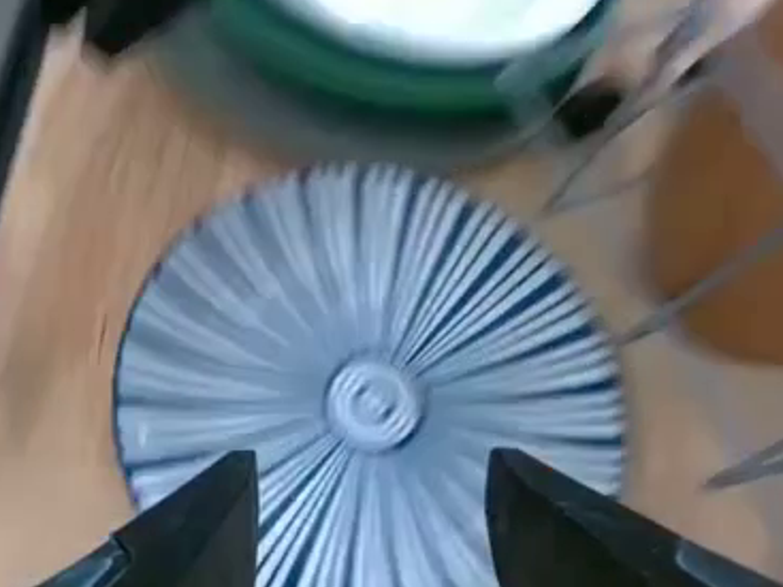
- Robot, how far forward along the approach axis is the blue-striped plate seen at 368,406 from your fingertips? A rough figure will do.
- 7 in
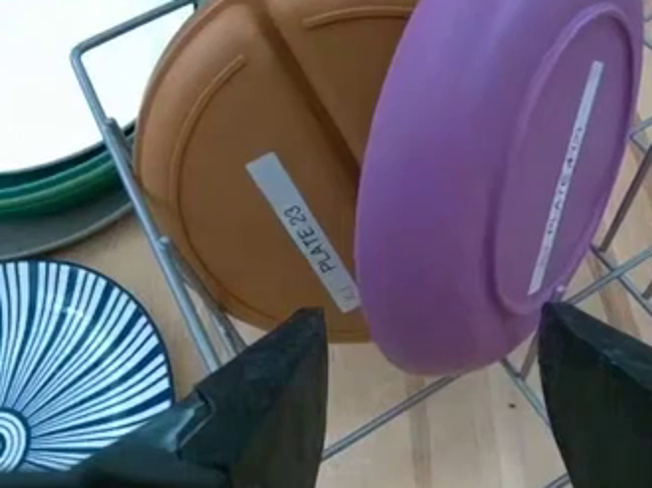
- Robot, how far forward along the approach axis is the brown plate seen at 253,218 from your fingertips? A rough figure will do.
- 6 in
